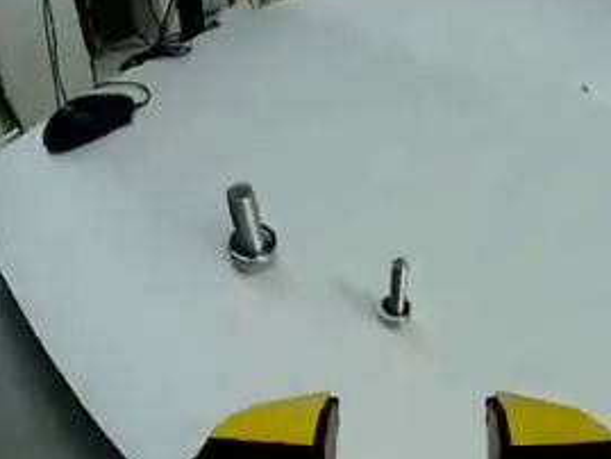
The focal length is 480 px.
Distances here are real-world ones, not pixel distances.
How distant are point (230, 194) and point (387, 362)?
0.484ft

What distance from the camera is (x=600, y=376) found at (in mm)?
263

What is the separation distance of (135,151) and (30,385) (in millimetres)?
255

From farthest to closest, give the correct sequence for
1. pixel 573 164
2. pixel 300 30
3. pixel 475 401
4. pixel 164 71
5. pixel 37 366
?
pixel 300 30 → pixel 164 71 → pixel 573 164 → pixel 37 366 → pixel 475 401

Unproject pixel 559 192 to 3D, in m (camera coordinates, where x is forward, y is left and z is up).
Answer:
(0.381, -0.224, 0.031)

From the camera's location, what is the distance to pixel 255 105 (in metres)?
0.504

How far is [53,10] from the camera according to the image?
1.751 meters

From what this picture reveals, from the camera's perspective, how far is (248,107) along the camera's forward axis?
0.502 meters

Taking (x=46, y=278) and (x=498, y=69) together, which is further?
(x=498, y=69)

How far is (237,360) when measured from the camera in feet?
0.998

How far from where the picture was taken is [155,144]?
0.470 metres

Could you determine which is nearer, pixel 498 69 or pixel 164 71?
pixel 498 69

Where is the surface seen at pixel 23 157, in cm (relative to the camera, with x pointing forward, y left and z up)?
(48.1, 32.9, 7.3)

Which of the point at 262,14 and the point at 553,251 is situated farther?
the point at 262,14

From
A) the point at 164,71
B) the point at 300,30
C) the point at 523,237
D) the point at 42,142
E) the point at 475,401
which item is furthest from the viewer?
the point at 300,30

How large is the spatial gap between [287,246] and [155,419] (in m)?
0.162

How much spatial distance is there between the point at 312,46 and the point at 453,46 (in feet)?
0.613

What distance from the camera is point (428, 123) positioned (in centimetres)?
46.2

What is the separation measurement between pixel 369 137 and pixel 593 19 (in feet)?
1.758

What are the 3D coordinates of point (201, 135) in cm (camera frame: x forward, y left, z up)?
(47.4, 10.8, 9.3)

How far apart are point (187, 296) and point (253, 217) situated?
80 millimetres

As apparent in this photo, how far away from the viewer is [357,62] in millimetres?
556

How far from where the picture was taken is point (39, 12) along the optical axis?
1.736m
